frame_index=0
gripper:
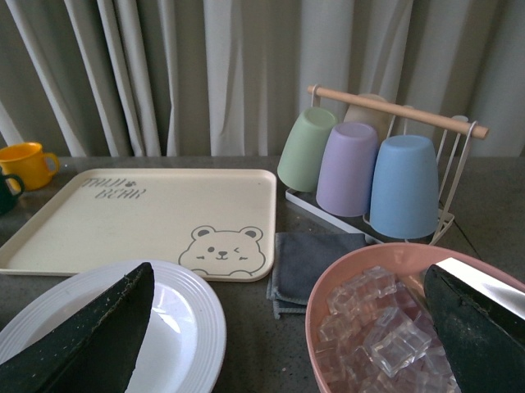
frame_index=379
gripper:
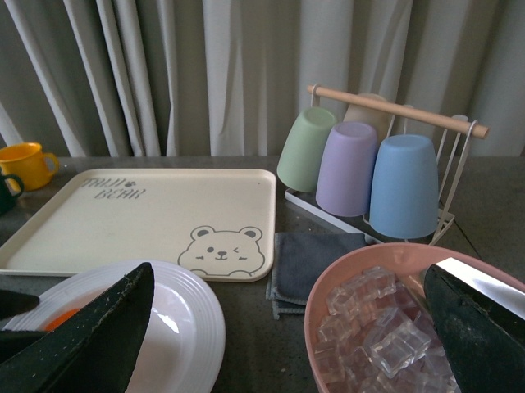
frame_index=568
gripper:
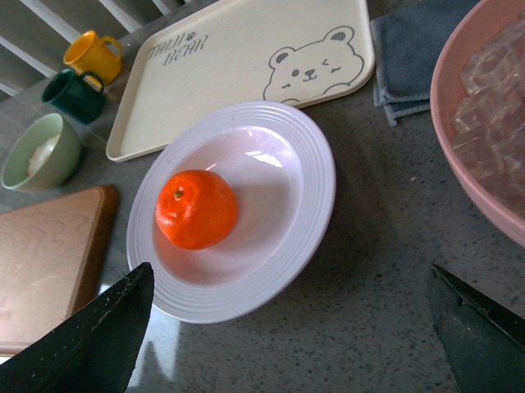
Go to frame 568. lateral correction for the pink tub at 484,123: 4.7 in right
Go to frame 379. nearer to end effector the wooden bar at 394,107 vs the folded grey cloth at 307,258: The folded grey cloth
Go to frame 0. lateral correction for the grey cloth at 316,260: Right
